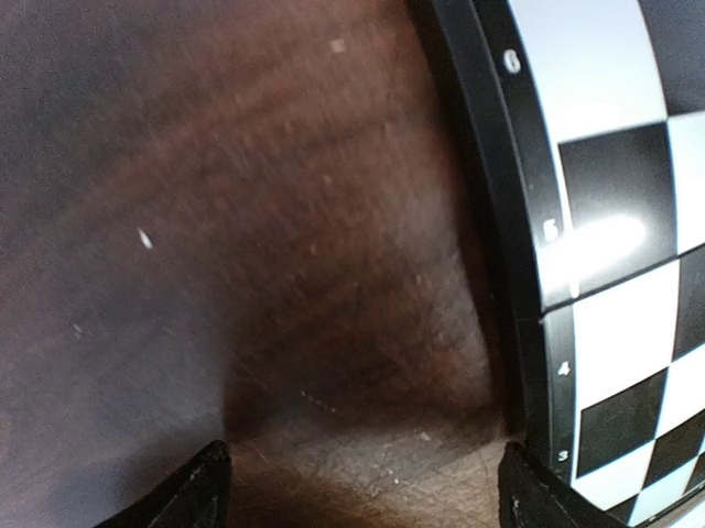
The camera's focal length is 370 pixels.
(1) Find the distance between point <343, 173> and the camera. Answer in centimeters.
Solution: In camera coordinates, point <343, 173> has a depth of 7.5 cm.
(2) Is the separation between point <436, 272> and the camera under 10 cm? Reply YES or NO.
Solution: YES
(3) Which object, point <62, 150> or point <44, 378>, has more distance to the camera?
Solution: Out of point <62, 150> and point <44, 378>, the one further from the camera is point <44, 378>.
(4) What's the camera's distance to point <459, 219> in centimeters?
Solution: Along the camera's viewing axis, point <459, 219> is 7.9 cm out.
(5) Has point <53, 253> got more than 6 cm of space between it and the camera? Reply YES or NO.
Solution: YES
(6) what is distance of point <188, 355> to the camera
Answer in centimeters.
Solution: Point <188, 355> has a depth from the camera of 8.7 cm.
